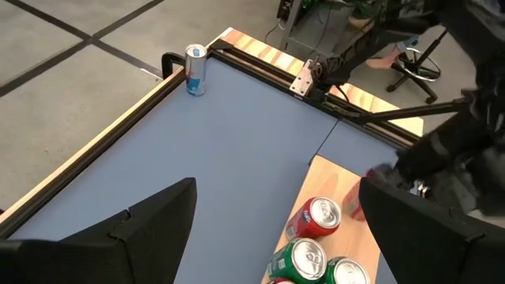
Question: can u tell if the red can at x=314, y=222 is left or right of gripper
Answer: Right

Question: What lateral offset do the fingertips have to make up to be aligned with the green can at x=297, y=264?
Answer: Right: 4.8 cm

Question: What's the along-axis gap between the gripper tips and the red can at x=314, y=222?
Answer: 24.0 cm

Question: How far away does the green can at x=297, y=264 sit from the point where this was shot?
Answer: 35.2 cm

Question: image from the wrist: is it up or down to get on the green can at x=297, y=264
Answer: Down

